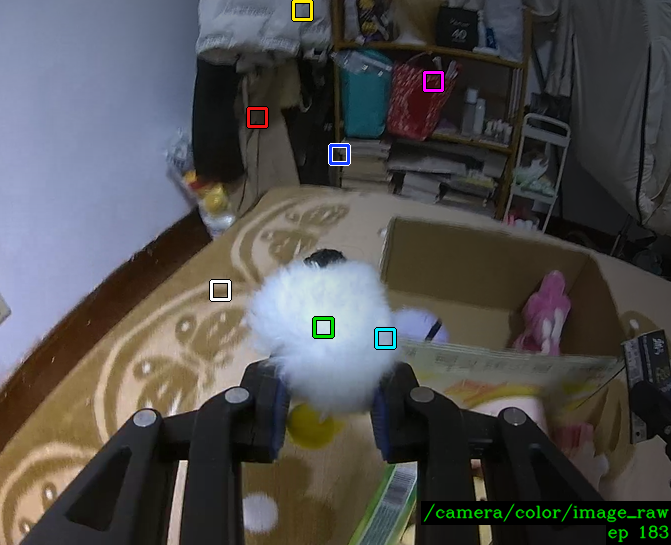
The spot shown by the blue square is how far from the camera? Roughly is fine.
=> 115 centimeters
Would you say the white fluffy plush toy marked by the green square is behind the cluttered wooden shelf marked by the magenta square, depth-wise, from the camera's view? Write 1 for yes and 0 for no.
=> 0
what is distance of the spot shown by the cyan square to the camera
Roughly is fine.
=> 9 centimeters
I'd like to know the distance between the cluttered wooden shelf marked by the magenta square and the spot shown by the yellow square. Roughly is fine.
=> 48 centimeters
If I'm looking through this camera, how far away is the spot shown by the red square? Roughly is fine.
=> 100 centimeters
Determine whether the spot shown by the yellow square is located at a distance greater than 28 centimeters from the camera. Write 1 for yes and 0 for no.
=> 1
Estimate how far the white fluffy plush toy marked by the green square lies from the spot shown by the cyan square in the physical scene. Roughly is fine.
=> 2 centimeters
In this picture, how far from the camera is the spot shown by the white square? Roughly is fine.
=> 41 centimeters
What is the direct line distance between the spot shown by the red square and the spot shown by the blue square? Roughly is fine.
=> 35 centimeters
